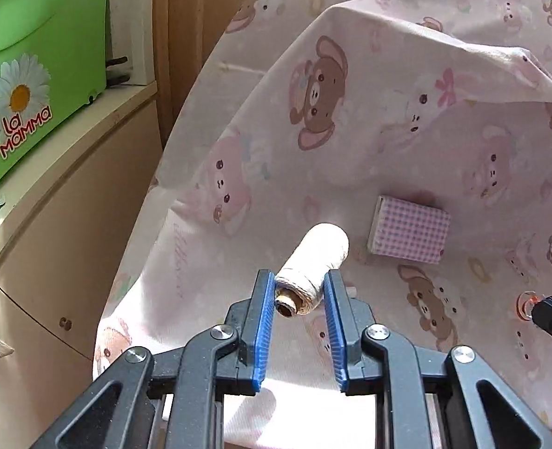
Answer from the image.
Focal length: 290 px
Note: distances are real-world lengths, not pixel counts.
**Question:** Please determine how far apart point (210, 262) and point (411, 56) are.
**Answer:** My estimate is 0.226 m.

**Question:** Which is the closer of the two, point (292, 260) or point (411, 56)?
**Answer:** Point (292, 260).

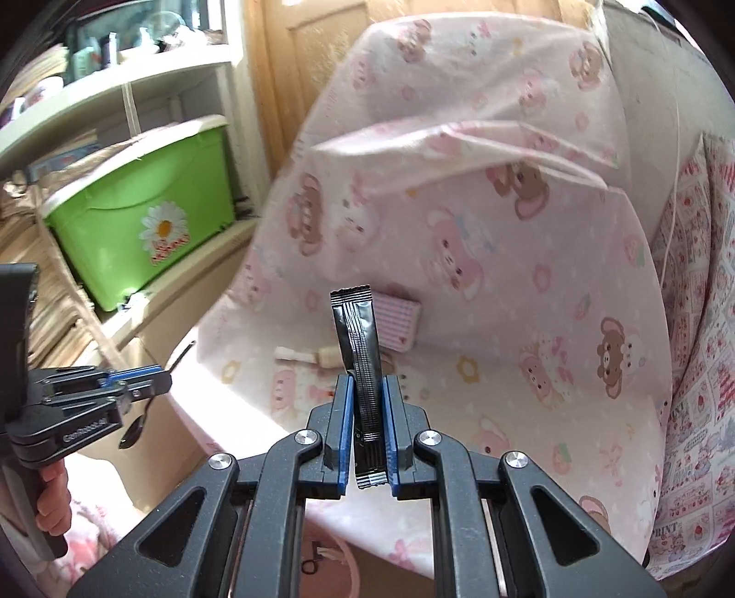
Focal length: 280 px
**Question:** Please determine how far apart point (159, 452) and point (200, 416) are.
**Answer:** My estimate is 0.436 m.

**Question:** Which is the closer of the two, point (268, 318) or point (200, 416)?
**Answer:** Point (200, 416).

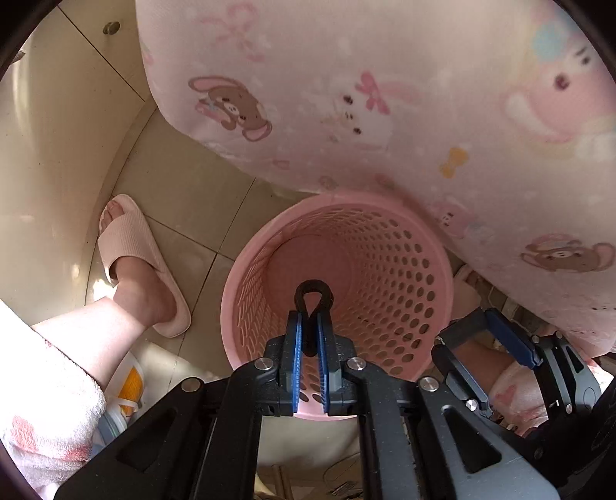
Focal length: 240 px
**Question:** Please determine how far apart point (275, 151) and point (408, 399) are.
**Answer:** My estimate is 0.228 m.

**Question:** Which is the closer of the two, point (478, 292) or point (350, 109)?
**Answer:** Point (350, 109).

